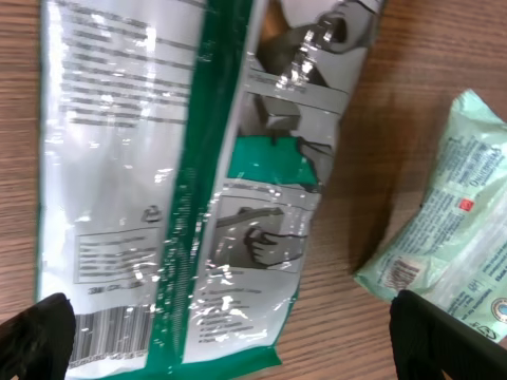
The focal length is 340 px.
1. Should the end effector go left or right so it's aligned with the green packet at pixel (477,253)?
right
2. How far in front of the tool tip does the green packet at pixel (477,253) sit along the gripper's axis, ignoring sideways offset?
2.7 inches
